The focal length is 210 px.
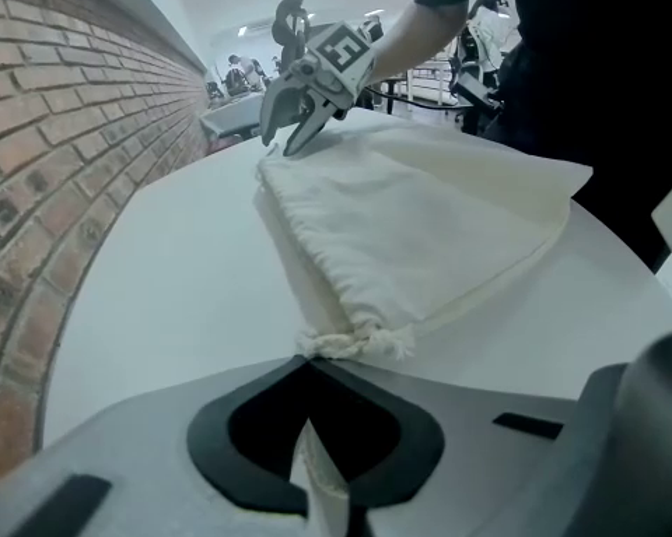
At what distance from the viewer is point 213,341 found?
12.6 centimetres

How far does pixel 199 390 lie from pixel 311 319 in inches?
3.60

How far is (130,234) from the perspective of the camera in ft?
0.76

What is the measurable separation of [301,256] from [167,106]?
122.7cm

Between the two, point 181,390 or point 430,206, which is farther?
point 430,206

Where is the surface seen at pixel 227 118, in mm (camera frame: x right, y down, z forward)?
(-901, -1299, 1396)

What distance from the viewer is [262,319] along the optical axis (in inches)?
5.29

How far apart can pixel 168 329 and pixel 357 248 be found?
0.519 feet

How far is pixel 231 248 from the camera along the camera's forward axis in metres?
0.18

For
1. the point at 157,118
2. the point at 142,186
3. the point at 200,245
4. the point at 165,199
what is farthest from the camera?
the point at 157,118

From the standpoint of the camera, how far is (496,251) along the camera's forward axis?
137mm

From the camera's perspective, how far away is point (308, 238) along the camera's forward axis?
0.462 ft

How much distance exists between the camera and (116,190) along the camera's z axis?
0.29 meters

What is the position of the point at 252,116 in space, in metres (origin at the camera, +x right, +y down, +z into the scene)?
(-0.697, -1.334, 1.479)

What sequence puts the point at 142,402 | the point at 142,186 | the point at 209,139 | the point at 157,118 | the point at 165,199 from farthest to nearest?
1. the point at 209,139
2. the point at 157,118
3. the point at 142,186
4. the point at 165,199
5. the point at 142,402

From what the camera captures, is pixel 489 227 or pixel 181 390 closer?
pixel 181 390

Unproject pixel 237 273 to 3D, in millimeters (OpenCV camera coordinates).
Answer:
(-81, 5, 162)

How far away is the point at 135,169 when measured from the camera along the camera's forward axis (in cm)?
36.6

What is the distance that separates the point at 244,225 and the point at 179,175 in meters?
0.32

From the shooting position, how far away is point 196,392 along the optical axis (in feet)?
0.37

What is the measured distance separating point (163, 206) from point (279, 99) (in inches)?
10.01

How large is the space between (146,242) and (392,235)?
29.5cm
